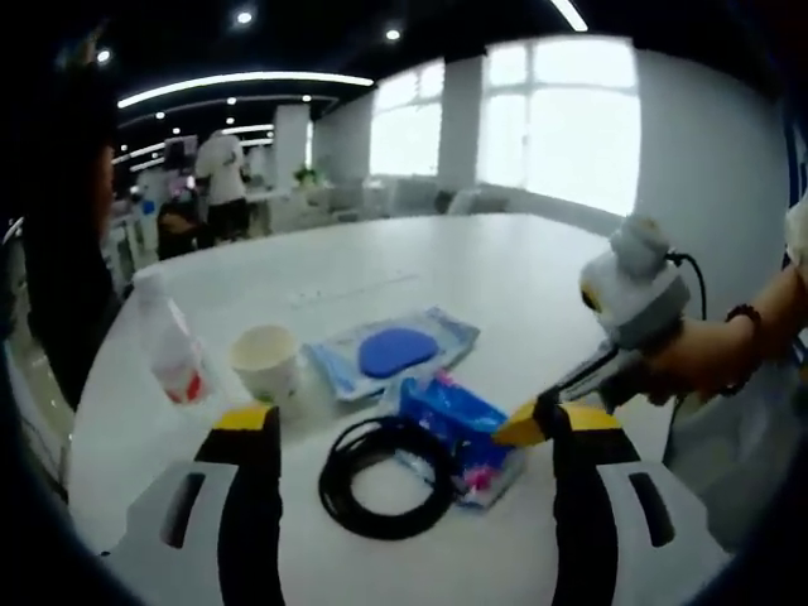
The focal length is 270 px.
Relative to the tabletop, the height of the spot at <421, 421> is 2.3 cm.
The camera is 22.5 cm above the tabletop.
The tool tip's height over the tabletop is 12.4 cm.
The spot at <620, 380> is 13.0 cm above the tabletop.
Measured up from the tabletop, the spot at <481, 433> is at 3.8 cm.
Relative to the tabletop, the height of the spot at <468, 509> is 0.0 cm.
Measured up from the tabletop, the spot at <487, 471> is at 1.7 cm.
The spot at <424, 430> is 2.3 cm above the tabletop.
